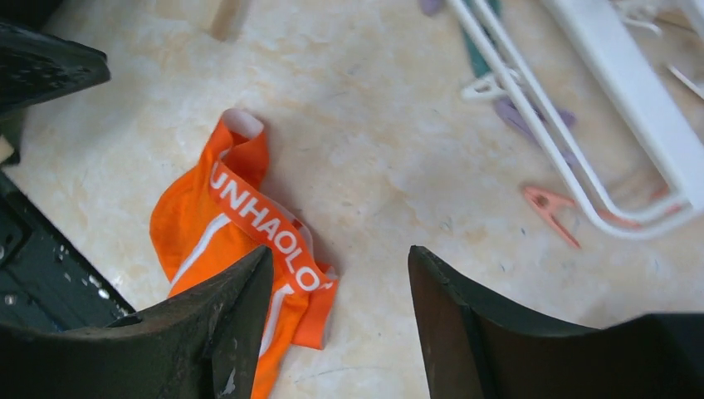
[request] In the picture, if the underwear at pixel x=216, y=218 slid a little to the left, would the sideways gap between the underwear at pixel x=216, y=218 and the orange clip at pixel x=546, y=201 widen?
A) no
B) yes
[reply] B) yes
[request] If the robot pushed the underwear at pixel x=216, y=218 sideways toward the orange clip at pixel x=546, y=201, would it push to the right or left, as seen by the camera?
A) right
B) left
[reply] A) right
